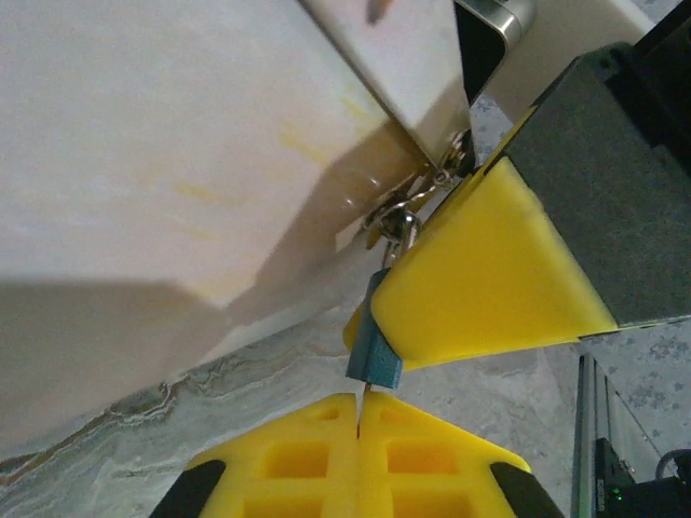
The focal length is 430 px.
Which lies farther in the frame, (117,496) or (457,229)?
(117,496)

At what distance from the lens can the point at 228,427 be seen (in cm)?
17.4

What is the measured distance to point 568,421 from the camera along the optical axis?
45.3 cm

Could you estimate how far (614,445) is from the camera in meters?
0.526

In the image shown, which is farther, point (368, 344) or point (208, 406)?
point (208, 406)

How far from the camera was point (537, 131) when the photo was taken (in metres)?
0.076

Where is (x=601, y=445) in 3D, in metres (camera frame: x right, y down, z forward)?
(0.284, 0.210, 0.473)

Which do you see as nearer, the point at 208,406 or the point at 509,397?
the point at 208,406

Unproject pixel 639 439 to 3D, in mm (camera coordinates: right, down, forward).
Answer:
(426, 266, 618)

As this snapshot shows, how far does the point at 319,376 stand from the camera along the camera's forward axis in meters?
0.226

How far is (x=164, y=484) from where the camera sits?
0.481 feet

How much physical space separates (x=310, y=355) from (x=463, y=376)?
16.2 cm

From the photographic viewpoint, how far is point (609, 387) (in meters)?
0.650

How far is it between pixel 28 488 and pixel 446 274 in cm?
13.5

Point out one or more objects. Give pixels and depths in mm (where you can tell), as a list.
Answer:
- pink box (162, 162)
- latch (410, 222): 99 mm
- padlock (370, 351): 86 mm
- key (366, 385)
- table (248, 378): 194 mm

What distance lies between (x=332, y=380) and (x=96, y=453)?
120 mm

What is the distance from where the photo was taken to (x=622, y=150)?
7.5cm

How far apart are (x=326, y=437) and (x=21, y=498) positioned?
0.108m
